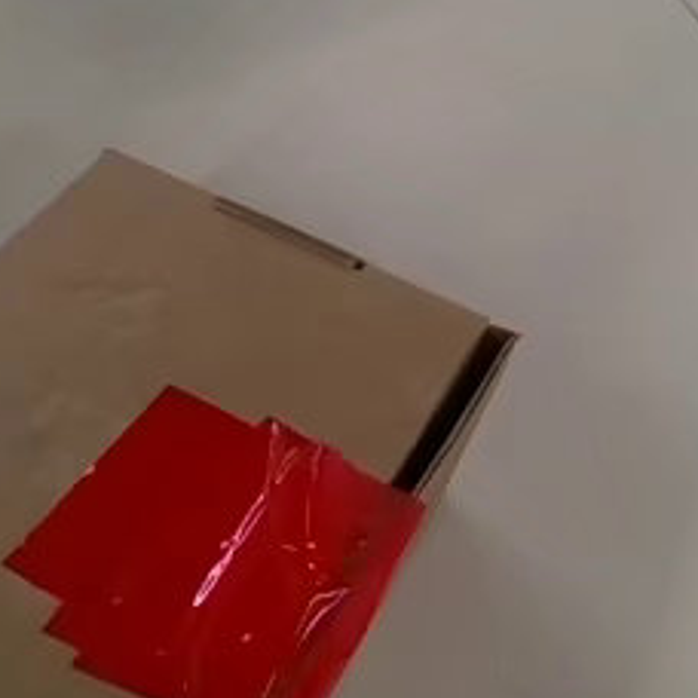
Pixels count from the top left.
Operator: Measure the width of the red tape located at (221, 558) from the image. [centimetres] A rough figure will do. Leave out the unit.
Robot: 5
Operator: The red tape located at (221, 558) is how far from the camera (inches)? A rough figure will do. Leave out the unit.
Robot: 7
